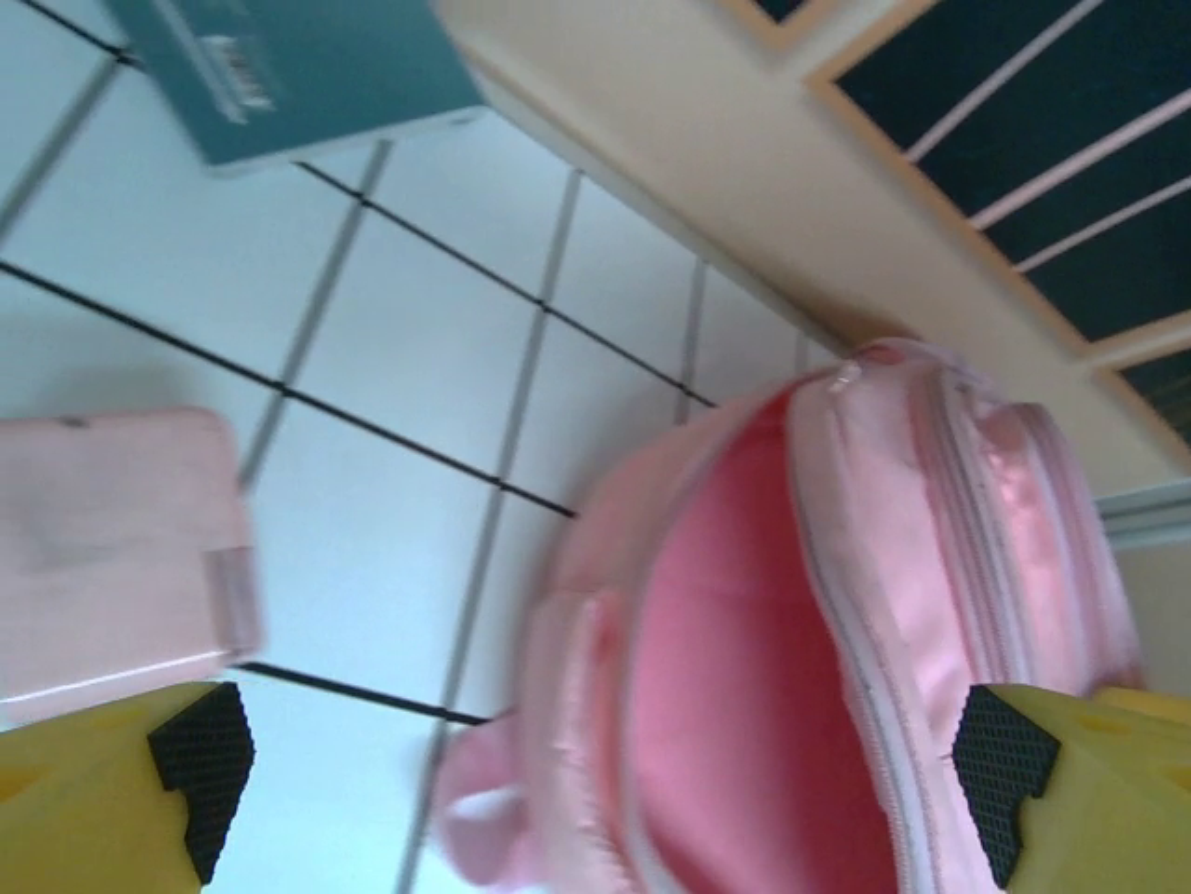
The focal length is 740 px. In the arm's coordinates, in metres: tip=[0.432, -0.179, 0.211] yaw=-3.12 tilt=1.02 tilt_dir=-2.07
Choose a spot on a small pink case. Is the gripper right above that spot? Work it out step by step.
Small pink case: at (114, 559)
Going straight down, the gripper lands at: (216, 729)
Gap right in the image ≈ -0.043 m
Gap up in the image ≈ 0.041 m
Image right, in the arm's axes = (cos(yaw), sin(yaw)) = (cos(-3.12), sin(-3.12)) = (-1.000, -0.022)
Image up, in the arm's axes = (-sin(yaw), cos(yaw)) = (0.022, -1.000)
Move = gap right * image right + gap up * image up = -0.043 * (-1.000, -0.022) + 0.041 * (0.022, -1.000) = (0.044, -0.040) m
Target = tip + move = (0.432, -0.179) + (0.044, -0.040) = (0.476, -0.219) m
Distance to move = sqrt(0.044^2 + (-0.040)^2) = 0.059 m
Lined up (within 0.02 m)? 0.059 >= 0.02, so no
